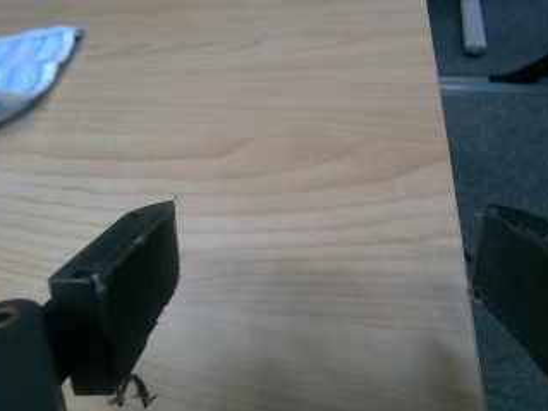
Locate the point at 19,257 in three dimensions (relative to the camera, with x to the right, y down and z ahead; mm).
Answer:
(-103, 21, 155)

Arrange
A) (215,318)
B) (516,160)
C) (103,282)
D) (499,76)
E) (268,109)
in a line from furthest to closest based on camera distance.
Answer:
(499,76) > (516,160) > (268,109) > (215,318) > (103,282)

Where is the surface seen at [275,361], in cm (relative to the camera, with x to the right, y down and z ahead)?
(0.1, 4.8, 11.5)

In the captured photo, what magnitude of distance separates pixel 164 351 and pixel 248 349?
0.028 metres

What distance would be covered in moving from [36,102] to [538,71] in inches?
54.94

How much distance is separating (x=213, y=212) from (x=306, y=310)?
0.191 ft

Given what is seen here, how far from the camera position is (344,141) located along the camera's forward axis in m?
0.174

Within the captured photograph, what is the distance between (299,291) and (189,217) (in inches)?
2.27

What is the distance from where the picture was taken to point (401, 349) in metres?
0.113

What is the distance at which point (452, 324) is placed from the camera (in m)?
0.115

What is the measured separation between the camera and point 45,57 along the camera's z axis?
0.266 metres

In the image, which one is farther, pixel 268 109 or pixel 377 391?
pixel 268 109

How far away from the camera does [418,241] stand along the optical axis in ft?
0.444

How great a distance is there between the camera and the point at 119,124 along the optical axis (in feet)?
0.675

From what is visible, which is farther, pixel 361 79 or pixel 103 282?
pixel 361 79

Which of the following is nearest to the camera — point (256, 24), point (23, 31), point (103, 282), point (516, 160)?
point (103, 282)

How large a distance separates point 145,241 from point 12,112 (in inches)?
7.89

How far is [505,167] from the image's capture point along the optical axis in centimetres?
98.6

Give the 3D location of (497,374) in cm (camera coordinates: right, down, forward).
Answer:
(43.2, 32.6, 70.1)

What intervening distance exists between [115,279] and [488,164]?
44.46 inches

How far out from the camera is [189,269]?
141mm

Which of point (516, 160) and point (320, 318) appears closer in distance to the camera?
point (320, 318)

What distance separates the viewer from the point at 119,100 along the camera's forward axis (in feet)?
0.725
